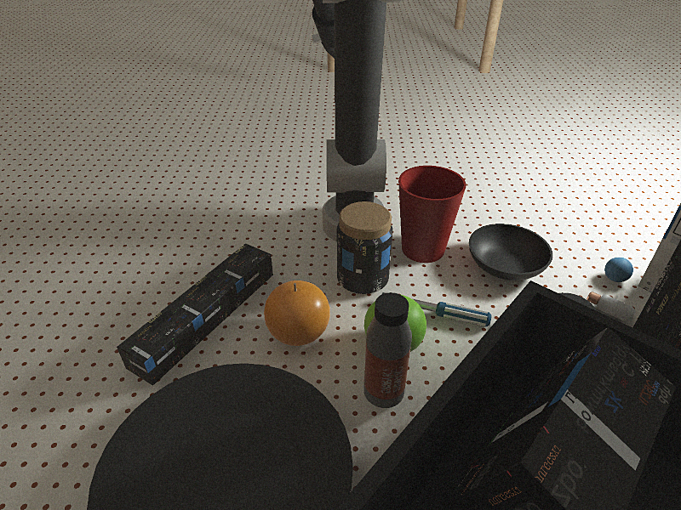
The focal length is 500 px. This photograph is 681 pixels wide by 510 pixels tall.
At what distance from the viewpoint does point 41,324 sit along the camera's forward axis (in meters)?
0.596

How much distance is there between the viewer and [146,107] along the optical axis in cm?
108.6

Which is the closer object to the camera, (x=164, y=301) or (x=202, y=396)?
(x=202, y=396)

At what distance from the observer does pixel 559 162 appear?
0.899m

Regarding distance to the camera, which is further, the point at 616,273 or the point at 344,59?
the point at 616,273

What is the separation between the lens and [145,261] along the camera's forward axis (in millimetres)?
686

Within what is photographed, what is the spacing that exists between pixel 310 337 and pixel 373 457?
14.0 centimetres

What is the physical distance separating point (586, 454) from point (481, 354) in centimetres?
11.6

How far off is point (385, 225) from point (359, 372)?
168 millimetres

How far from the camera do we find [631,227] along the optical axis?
2.453 ft

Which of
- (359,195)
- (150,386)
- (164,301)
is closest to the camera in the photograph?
(150,386)

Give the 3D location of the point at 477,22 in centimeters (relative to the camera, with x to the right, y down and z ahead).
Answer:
(43.7, -74.5, 160.4)

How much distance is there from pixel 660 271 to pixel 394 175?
419 mm

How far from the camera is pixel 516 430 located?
35.4 centimetres

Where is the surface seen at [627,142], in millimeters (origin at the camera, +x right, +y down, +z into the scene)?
(550, -216, 961)

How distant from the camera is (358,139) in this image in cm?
61.6

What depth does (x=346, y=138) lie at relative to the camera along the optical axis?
2.031ft
